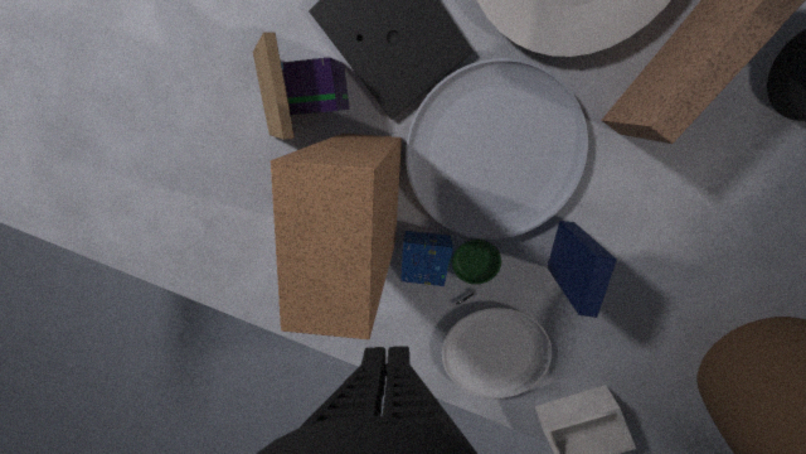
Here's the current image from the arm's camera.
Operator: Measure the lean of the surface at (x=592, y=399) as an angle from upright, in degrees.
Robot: 0
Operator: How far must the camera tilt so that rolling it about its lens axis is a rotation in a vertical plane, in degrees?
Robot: 70
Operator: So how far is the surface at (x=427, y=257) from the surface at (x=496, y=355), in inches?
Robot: 7.0
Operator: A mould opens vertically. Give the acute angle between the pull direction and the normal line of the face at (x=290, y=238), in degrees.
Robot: 0
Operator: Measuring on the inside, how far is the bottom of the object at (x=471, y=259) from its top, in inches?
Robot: 0.3
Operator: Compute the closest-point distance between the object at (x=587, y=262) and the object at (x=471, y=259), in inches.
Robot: 2.2
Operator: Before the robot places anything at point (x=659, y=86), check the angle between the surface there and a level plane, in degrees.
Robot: 90
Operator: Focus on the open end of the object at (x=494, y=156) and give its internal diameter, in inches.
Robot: 7.2
